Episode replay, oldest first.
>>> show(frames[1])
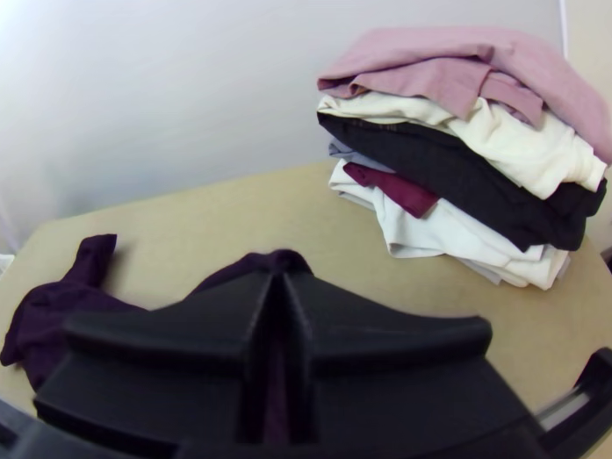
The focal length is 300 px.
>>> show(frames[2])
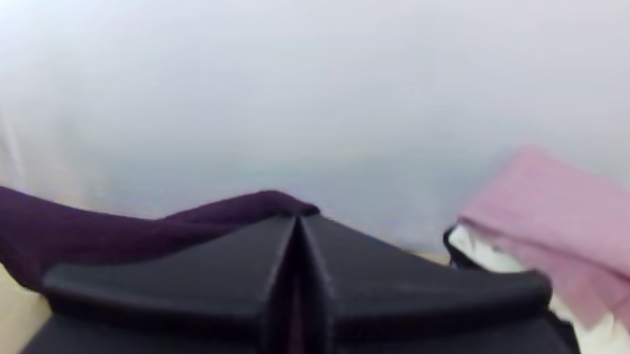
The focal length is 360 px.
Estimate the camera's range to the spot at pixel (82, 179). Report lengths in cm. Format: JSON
{"result_cm": 83.1}
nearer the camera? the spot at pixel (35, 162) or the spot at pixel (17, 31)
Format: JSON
{"result": "spot at pixel (17, 31)"}
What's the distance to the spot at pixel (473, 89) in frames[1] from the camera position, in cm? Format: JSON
{"result_cm": 19.7}
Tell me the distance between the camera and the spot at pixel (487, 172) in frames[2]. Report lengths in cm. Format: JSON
{"result_cm": 54.0}
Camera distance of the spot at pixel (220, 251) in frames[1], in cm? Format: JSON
{"result_cm": 41.0}
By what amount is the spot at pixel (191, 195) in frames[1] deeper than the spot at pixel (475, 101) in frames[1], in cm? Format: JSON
{"result_cm": 34.8}
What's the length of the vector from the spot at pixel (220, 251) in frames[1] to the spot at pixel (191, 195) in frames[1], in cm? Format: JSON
{"result_cm": 19.7}
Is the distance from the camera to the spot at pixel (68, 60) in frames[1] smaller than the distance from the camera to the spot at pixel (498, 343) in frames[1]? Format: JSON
{"result": false}
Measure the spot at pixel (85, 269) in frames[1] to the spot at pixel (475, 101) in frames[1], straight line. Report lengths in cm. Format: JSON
{"result_cm": 55.6}
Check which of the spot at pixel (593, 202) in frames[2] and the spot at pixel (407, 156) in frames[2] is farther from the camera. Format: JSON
{"result": "spot at pixel (407, 156) in frames[2]"}
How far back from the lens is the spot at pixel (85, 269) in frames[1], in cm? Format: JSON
{"result_cm": 39.1}
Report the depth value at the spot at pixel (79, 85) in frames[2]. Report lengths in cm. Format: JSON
{"result_cm": 64.7}
